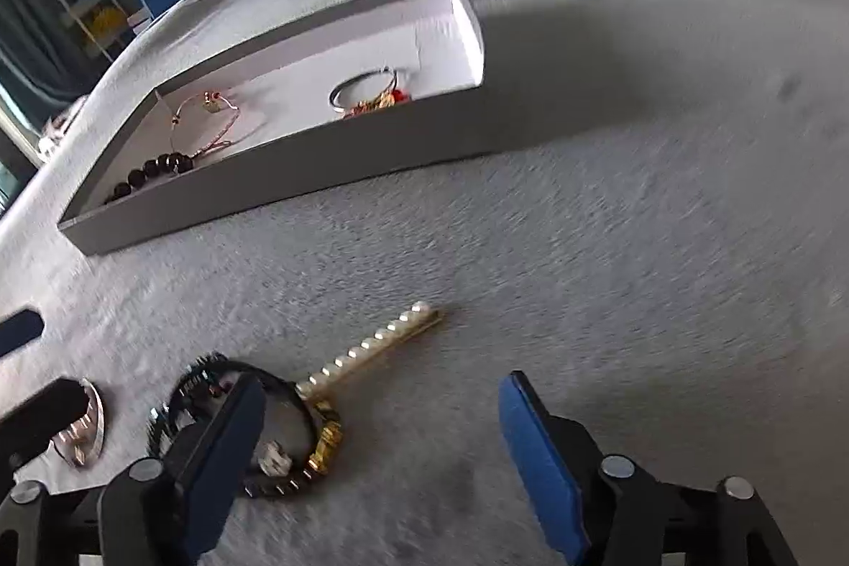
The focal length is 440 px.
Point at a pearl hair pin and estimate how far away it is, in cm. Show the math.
Position in the image: (420, 315)
Opposite edges: (300, 396), (434, 307)
Size in the image = sqrt((434 - 300)**2 + (396 - 307)**2) = 161 px
Physical size ~ 5.6 cm
Depth = focal length * physical size / size in the image = 440 * 5.6 / 161 = 15.3 cm
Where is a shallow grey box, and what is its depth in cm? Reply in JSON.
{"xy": [461, 124], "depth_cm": 18.2}
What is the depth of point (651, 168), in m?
0.158
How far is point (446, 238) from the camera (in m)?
0.174
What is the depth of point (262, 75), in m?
0.348
